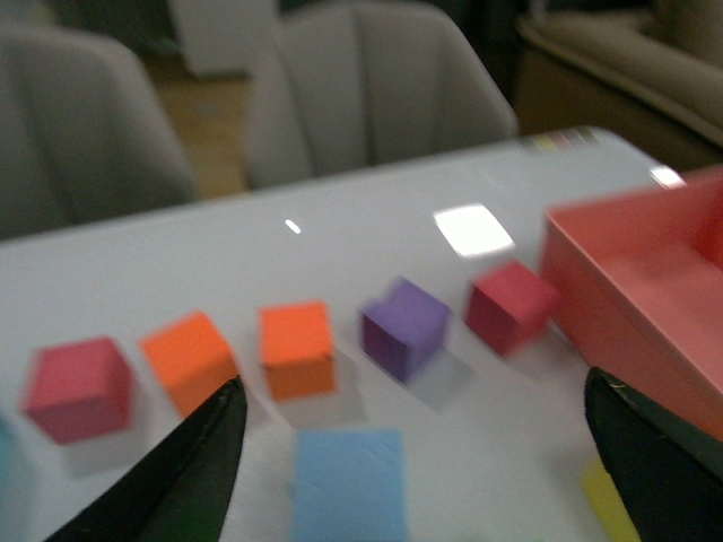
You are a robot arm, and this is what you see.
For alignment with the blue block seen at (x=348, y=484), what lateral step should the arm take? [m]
Left 0.016 m

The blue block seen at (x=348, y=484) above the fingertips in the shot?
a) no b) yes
a

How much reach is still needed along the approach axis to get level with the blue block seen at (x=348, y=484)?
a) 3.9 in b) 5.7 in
a

